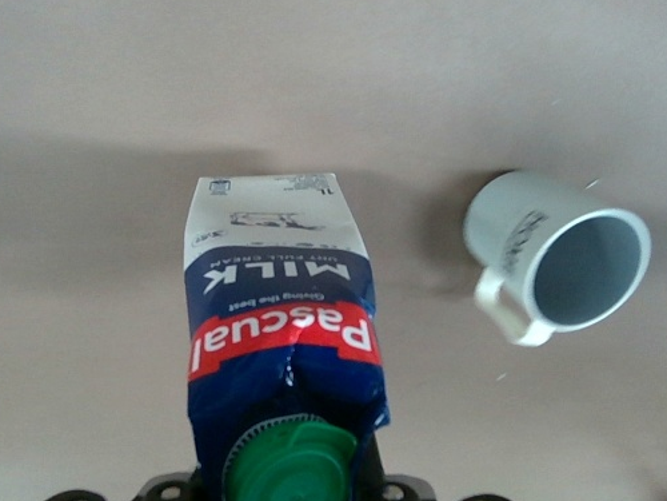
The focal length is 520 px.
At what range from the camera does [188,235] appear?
18.4 centimetres

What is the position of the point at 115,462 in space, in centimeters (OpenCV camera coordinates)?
(-18.2, 17.6, 41.7)

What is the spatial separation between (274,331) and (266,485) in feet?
0.12

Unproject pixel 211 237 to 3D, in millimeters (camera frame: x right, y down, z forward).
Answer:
(-41, -4, 174)

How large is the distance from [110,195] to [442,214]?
230 mm

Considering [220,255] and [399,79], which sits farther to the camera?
[399,79]

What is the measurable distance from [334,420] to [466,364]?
0.35 m

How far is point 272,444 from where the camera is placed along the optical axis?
0.12 metres

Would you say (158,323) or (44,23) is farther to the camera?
(158,323)

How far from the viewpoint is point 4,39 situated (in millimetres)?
286

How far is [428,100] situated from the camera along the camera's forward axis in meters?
0.35

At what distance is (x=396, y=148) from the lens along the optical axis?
0.36 metres

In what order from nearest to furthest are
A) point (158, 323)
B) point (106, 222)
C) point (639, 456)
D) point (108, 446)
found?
point (106, 222), point (158, 323), point (108, 446), point (639, 456)

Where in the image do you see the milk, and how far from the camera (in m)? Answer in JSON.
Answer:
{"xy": [278, 337], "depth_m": 0.124}

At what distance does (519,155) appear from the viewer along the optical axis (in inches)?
14.93

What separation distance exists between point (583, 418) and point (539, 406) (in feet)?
0.20

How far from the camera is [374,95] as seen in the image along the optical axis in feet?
1.12

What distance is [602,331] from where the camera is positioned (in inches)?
18.47
